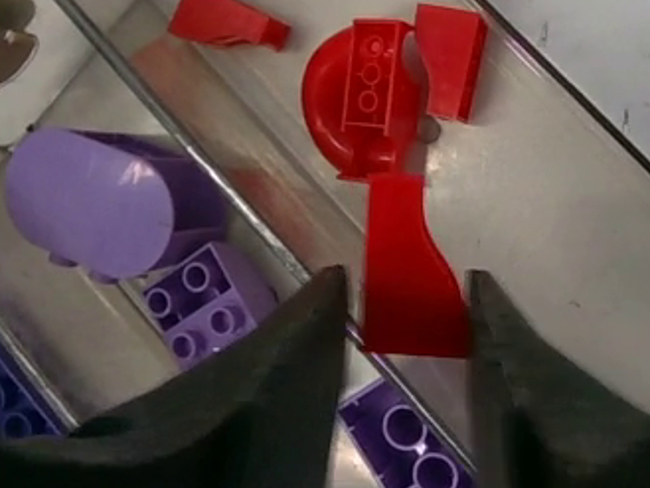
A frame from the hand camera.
Q1. What distance is point (613, 10) from the camera at? [inches] Round it.
A1. 9 inches

Q2. What distance is point (200, 342) from the camera at? [inches] Round it.
A2. 10 inches

Q3. What distance is point (390, 255) from the camera at? [inches] Round it.
A3. 6 inches

Q4. What distance is point (394, 305) from the camera at? [inches] Round it.
A4. 6 inches

Q5. What distance is point (609, 313) from the camera at? [inches] Round it.
A5. 9 inches

Q6. What distance is point (222, 10) from the camera at? [inches] Round it.
A6. 10 inches

Q7. What's the camera depth reading for point (121, 372)? [inches] Round it.
A7. 11 inches

Q8. how far is it point (222, 10) to point (609, 313)
[inches] Round it.
A8. 6 inches

